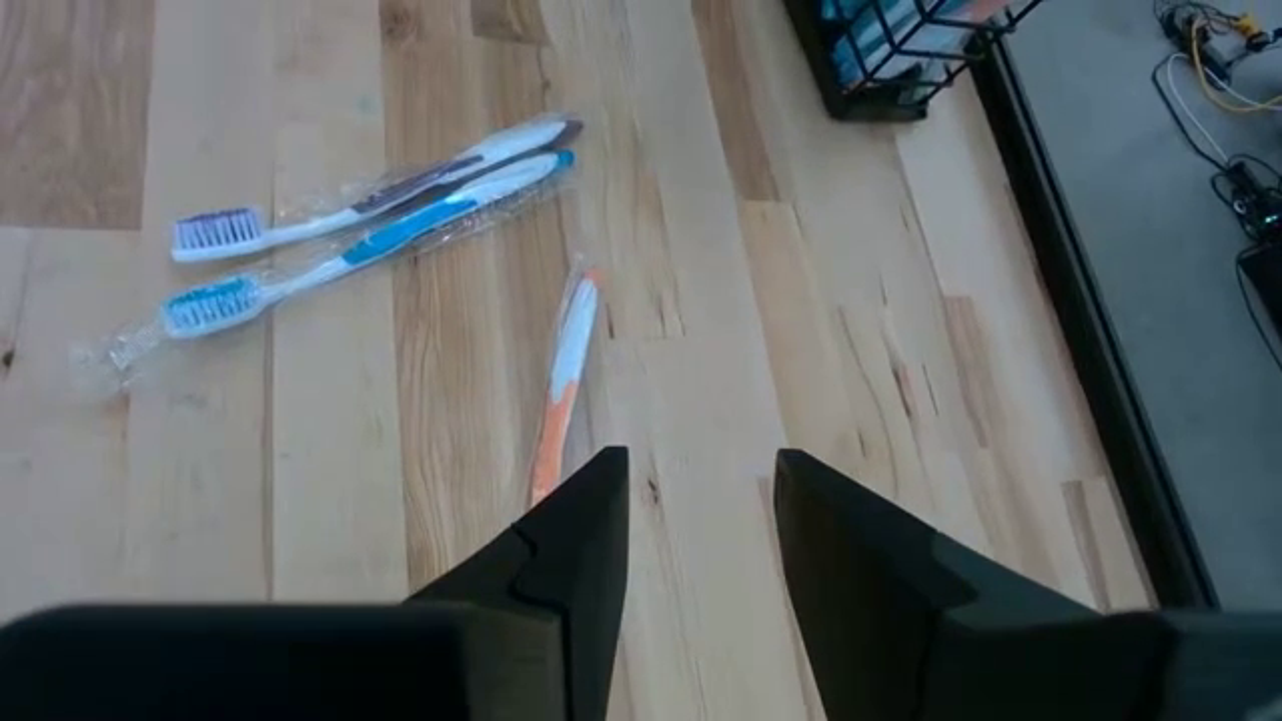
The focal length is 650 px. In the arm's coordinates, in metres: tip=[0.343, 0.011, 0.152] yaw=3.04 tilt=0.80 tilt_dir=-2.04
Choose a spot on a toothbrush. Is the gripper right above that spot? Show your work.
Toothbrush: at (221, 303)
Spot straight below the gripper: (519, 555)
Error right in the image ≈ -0.116 m
Error up in the image ≈ 0.081 m
Image right, in the arm's axes = (cos(yaw), sin(yaw)) = (cos(3.04), sin(3.04)) = (-0.995, 0.101)
Image up, in the arm's axes = (-sin(yaw), cos(yaw)) = (-0.101, -0.995)
Move = error right * image right + error up * image up = -0.116 * (-0.995, 0.101) + 0.081 * (-0.101, -0.995) = (0.107, -0.092) m
Target = tip + move = (0.343, 0.011) + (0.107, -0.092) = (0.450, -0.081) m
Length of the move = sqrt(0.107^2 + (-0.092)^2) = 0.141 m
Lined up (within 0.02 m)? 0.141 >= 0.02, so no
